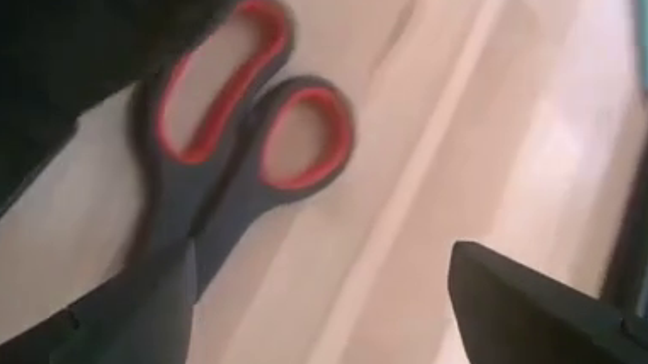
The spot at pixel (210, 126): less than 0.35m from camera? Yep.
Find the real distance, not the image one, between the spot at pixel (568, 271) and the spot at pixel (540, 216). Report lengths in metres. 0.037m.
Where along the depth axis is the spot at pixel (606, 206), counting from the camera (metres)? 0.323m.
